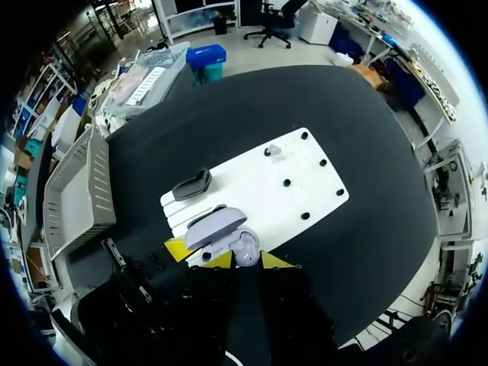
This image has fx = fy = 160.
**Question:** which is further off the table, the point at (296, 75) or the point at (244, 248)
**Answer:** point at (244, 248)

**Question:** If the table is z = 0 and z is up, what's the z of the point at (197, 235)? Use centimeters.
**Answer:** 15

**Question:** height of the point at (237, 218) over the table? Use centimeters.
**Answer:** 15

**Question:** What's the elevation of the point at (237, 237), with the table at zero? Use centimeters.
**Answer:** 15

